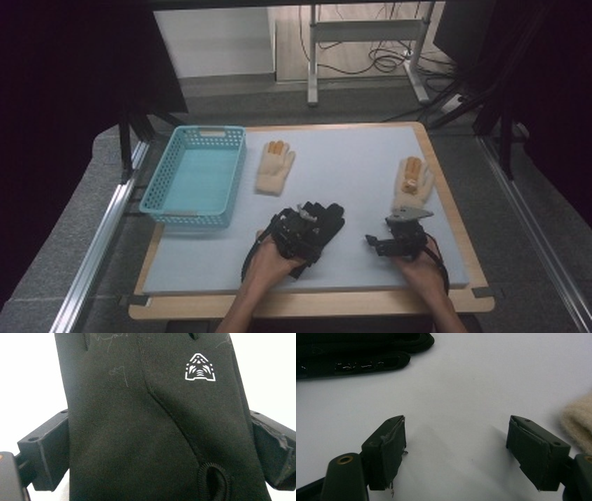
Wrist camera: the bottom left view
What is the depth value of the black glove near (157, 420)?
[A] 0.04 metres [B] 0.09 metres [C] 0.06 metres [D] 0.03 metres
C
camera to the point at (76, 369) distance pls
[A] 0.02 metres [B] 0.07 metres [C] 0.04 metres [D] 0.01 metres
B
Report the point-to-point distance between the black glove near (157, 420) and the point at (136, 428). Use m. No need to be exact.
0.01 metres
